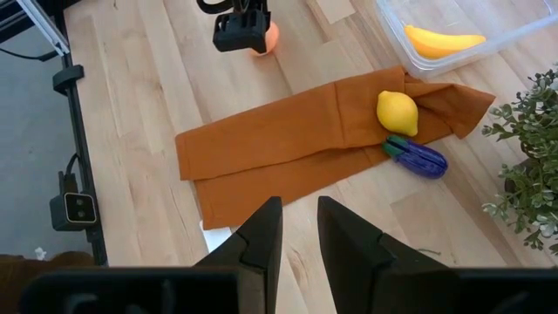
To pan the camera from the eggplant toward the potted plant, which way should it not turn, right or left?
A. left
B. right
A
After a quarter turn clockwise of the image, which of the eggplant or the lemon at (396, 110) lies closer to the left edge?
A. the eggplant
B. the lemon
A
When a scanner sweeps this picture from top to bottom, does it reach the lemon later than the eggplant?
A. yes
B. no
B
Imagine showing someone this image flipped left-to-right; which object would they see farther left, the lemon or the potted plant?
A. the lemon
B. the potted plant
B
